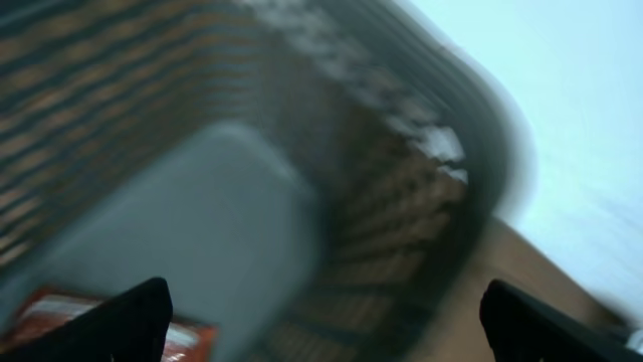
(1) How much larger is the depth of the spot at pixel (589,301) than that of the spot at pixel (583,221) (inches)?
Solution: ~3.1 inches
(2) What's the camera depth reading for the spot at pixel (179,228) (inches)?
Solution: ~14.0 inches
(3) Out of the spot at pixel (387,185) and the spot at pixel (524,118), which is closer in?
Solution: The spot at pixel (387,185)
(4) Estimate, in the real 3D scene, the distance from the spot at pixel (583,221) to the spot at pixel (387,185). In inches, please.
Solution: ~12.7 inches
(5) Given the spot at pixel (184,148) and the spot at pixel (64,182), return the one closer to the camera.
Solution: The spot at pixel (64,182)
